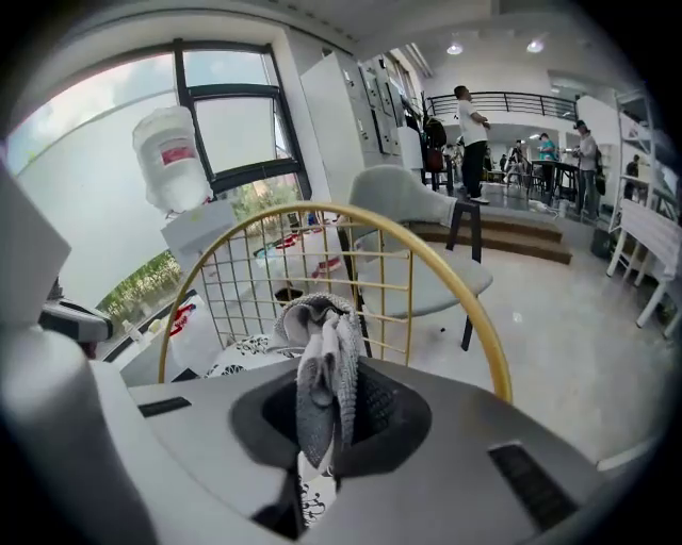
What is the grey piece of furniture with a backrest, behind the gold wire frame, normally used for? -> Sitting on.
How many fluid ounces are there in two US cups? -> There are 16 US fluid ounces in two US cups.
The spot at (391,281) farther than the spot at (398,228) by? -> The spot at (391,281) sits 371 millimeters further back.
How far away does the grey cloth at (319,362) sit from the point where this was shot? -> Looks like 76 millimeters.
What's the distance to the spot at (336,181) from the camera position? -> 1277 millimeters from the camera.
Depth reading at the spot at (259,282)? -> 750 millimeters or so.
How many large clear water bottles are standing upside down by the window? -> There is one large water bottle by the window.
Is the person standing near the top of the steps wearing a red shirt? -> No, that person is wearing a white shirt.
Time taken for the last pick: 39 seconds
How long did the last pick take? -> The last pick took 39 seconds.
